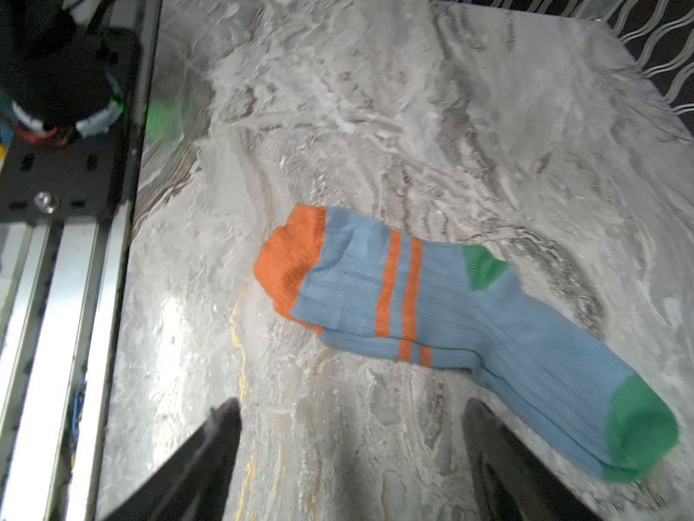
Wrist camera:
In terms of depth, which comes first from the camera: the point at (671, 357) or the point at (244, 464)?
the point at (244, 464)

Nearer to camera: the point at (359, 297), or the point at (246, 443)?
the point at (246, 443)

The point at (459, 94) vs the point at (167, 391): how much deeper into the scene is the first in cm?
16.4 cm

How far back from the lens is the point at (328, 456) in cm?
19.0 cm

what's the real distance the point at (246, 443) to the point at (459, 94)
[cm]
39.7 cm

